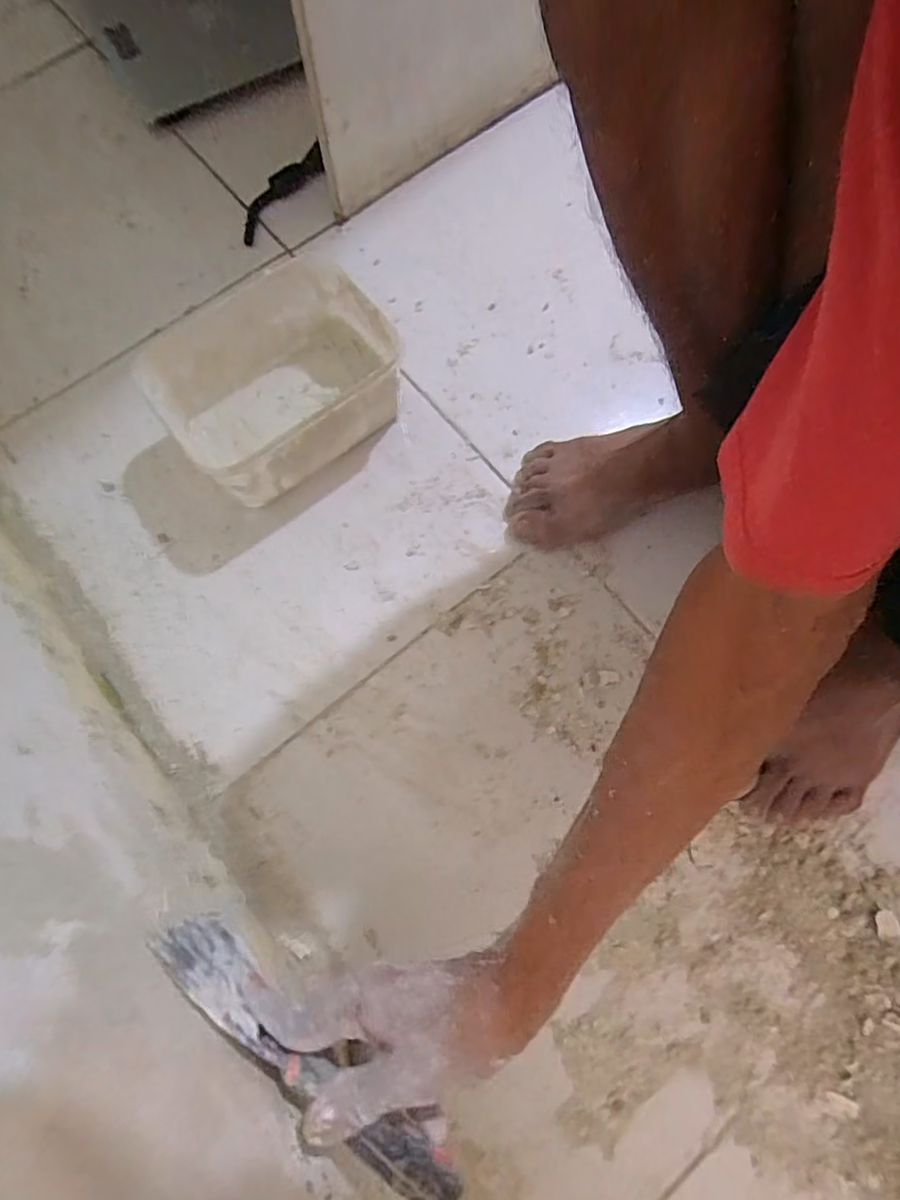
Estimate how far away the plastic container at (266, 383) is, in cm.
51.6
